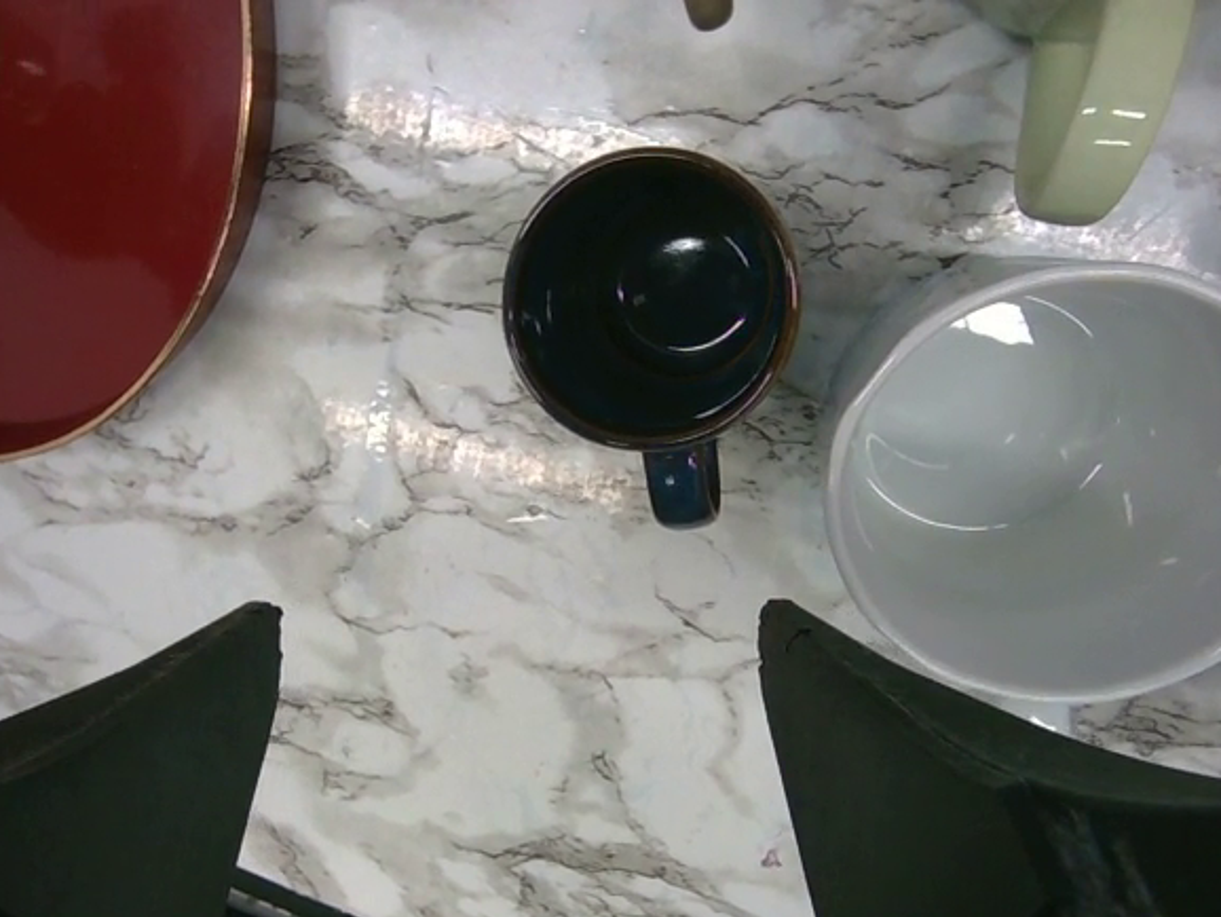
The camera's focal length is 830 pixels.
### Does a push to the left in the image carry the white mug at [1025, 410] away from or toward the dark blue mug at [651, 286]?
toward

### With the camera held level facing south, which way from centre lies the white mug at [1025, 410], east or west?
west

